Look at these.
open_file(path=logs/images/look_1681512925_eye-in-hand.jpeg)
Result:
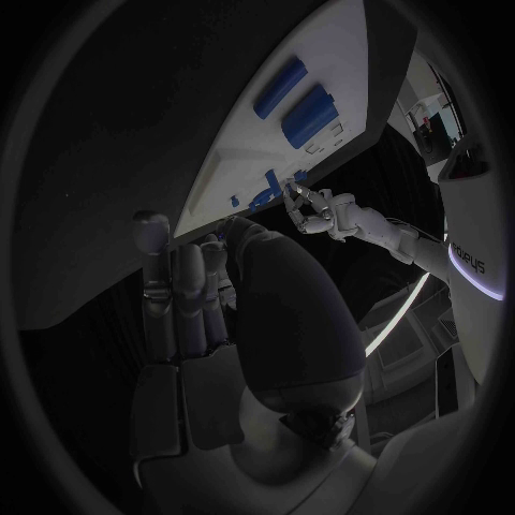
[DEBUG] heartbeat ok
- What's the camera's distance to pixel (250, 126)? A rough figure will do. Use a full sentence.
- Looking through the camera, pixel (250, 126) is about 12 cm away.
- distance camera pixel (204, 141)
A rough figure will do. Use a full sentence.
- The camera sees pixel (204, 141) at a depth of 11 cm.
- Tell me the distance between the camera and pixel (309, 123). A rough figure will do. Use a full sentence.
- In this image, the depth of pixel (309, 123) is roughly 11 cm.
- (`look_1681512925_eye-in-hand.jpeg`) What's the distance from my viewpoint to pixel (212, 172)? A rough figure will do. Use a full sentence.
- The distance from the camera to pixel (212, 172) comes out to 14 cm.
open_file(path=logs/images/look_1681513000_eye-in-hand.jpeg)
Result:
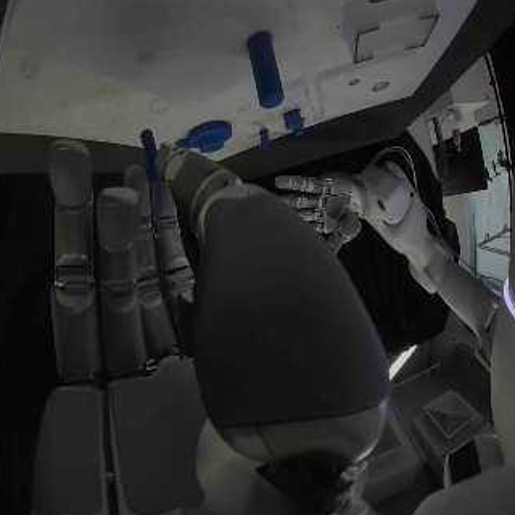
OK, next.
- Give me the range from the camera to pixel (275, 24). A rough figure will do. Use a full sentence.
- The camera depth at pixel (275, 24) is 11 cm.
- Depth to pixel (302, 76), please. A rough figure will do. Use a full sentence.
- The range from the camera to pixel (302, 76) is 19 cm.
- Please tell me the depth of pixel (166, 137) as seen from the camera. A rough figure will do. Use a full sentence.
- The camera sees pixel (166, 137) at a depth of 24 cm.
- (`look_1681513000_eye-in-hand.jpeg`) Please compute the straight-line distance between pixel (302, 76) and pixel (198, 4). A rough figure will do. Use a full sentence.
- Pixel (302, 76) and pixel (198, 4) sit about 14 cm from each other.
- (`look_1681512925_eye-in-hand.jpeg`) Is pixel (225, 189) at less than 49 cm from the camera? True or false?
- true
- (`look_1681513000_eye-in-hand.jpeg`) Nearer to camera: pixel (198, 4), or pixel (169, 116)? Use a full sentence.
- Checking pixel (198, 4) against pixel (169, 116), the one with less depth is pixel (198, 4).
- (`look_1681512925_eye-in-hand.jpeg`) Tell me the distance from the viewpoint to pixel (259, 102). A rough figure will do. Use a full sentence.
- The depth of pixel (259, 102) is 9 cm.
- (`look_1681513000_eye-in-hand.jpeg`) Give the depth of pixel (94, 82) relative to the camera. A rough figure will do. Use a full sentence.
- Pixel (94, 82) sits 11 cm from the camera.
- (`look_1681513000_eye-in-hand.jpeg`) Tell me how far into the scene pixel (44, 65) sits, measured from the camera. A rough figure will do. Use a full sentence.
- Pixel (44, 65) appears at a camera distance of 7 cm.
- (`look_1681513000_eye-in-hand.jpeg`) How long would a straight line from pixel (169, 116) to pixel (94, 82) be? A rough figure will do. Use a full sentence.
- The distance of pixel (169, 116) from pixel (94, 82) is about 10 cm.
